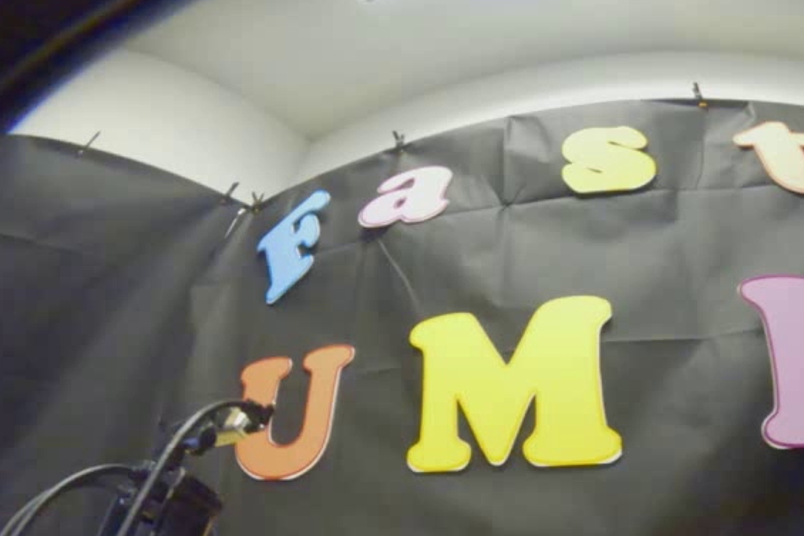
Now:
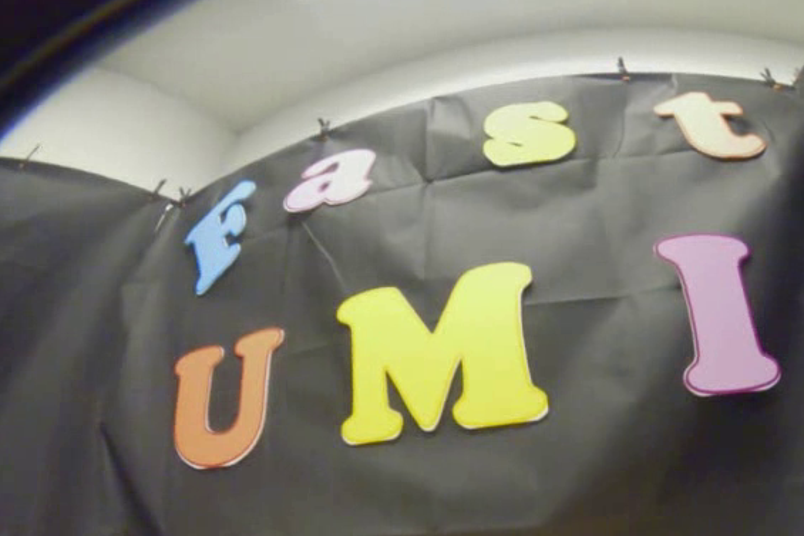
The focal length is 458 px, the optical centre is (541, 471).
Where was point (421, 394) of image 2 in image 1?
[492, 426]
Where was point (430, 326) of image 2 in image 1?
[505, 356]
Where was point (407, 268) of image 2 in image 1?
[483, 293]
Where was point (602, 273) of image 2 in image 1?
[683, 313]
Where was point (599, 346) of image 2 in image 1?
[677, 389]
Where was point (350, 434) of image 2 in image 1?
[416, 461]
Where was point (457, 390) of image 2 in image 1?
[529, 425]
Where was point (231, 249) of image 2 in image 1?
[303, 260]
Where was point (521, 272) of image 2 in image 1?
[600, 306]
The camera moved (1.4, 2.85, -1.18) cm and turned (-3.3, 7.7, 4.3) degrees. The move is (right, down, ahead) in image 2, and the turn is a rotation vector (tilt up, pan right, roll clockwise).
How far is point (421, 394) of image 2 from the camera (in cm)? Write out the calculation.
Same point in image 1: (492, 426)
Lens distortion: too large to triangulate
Estimated depth ≈ 69.7 cm
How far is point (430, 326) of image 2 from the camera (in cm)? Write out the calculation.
Same point in image 1: (505, 356)
Lens distortion: too large to triangulate
Estimated depth ≈ 71.7 cm
